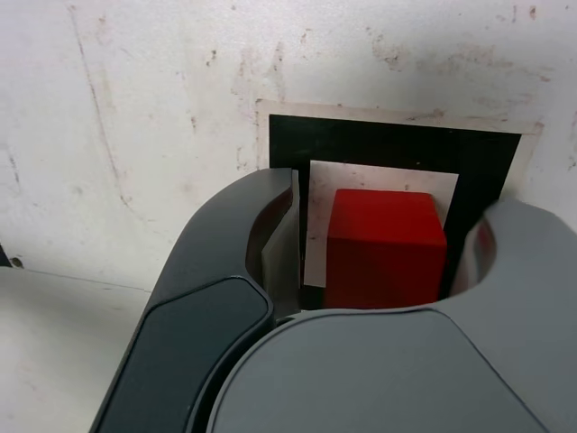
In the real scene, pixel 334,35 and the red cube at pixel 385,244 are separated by 0.076 m, point to point.
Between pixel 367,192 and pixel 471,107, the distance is 0.050 m.
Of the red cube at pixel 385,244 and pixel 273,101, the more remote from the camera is pixel 273,101.
